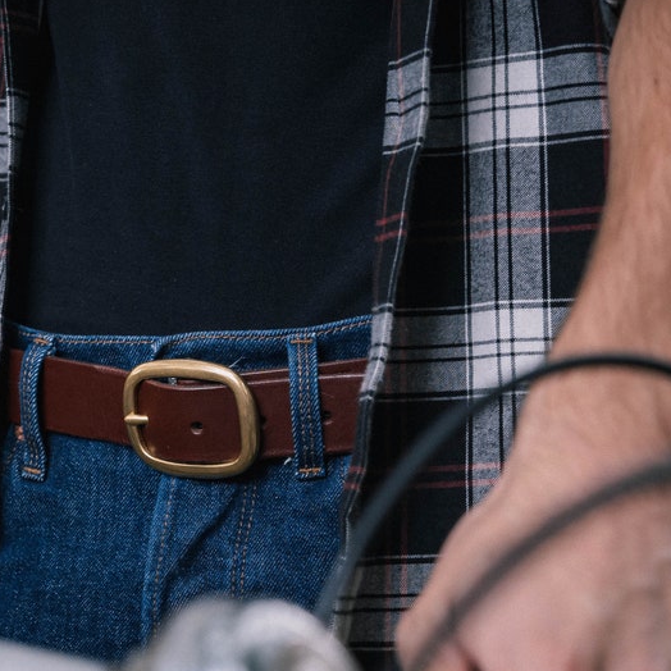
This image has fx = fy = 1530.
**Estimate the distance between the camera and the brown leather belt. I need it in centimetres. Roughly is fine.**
67 cm

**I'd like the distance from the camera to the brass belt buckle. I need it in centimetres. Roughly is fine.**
67 cm

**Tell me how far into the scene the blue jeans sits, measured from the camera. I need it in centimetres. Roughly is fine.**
69 cm

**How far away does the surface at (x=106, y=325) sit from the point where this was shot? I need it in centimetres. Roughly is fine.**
72 cm

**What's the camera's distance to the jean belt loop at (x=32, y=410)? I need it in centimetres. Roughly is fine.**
72 cm

